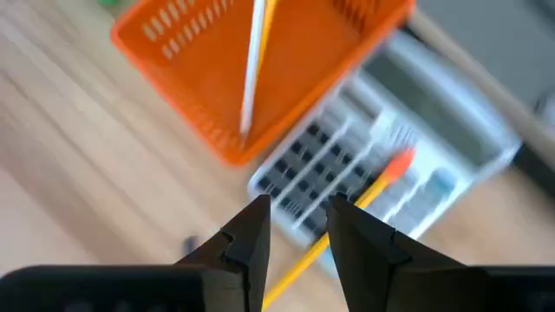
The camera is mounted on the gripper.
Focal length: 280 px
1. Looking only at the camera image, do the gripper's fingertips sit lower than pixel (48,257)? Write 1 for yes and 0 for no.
0.
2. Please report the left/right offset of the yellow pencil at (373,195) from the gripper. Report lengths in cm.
Looks like 5.7 cm to the right.
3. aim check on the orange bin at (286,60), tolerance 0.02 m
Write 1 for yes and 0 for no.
0
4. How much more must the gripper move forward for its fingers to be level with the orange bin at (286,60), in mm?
About 133 mm.
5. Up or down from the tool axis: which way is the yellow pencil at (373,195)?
It's down in the gripper's frame.
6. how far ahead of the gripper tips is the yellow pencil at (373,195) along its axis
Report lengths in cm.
The yellow pencil at (373,195) is 7.7 cm ahead.
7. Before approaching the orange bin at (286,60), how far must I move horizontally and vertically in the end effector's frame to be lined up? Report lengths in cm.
Move 0.2 cm to the left and 5.0 cm up.
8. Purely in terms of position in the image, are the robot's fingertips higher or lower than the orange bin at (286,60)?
In the image, the robot's fingertips appear lower than the orange bin at (286,60).
